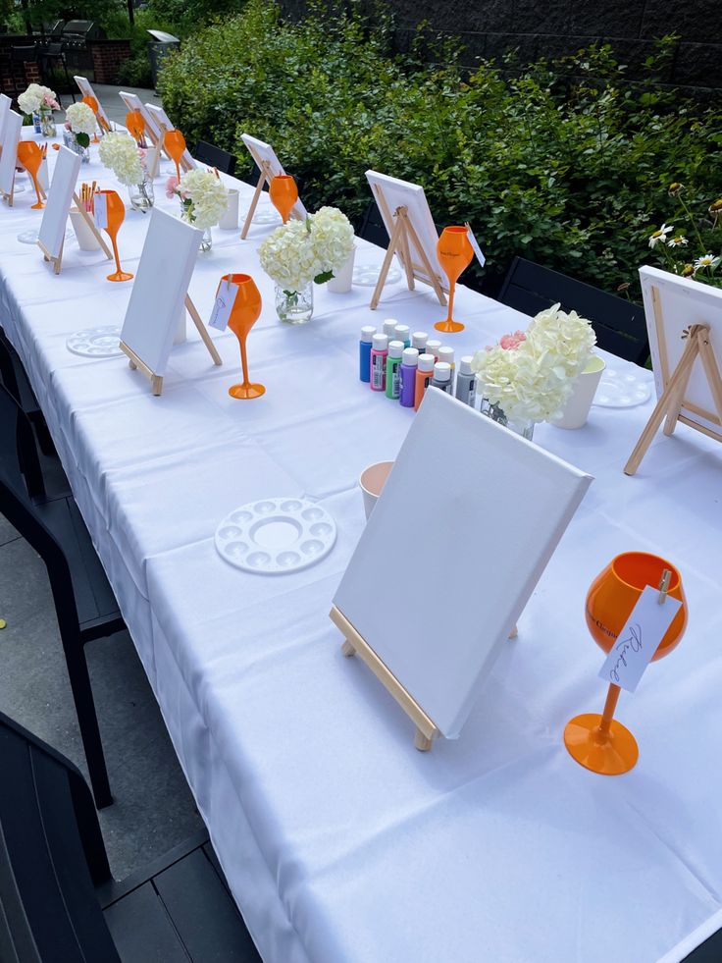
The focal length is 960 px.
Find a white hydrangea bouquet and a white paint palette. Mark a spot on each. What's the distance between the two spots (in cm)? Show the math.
White hydrangea bouquet: pixel (535, 367), depth: about 123.0 cm
White paint palette: pixel (276, 535), depth: about 127.3 cm
Offset in the image plane: about 39.9 cm
Depth offset = 127.3 - 123.0 = 4.3 cm
Straight-line distance = sqrt(offset in the image plane^2 + depth offset^2) = sqrt(39.9^2 + 4.3^2) = 40.1 cm
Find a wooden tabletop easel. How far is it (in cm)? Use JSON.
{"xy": [403, 251], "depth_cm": 199.0}
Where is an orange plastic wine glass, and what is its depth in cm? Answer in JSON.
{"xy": [605, 630], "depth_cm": 91.5}
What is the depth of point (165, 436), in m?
1.493
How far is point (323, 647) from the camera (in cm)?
111.0
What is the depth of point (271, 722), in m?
1.025
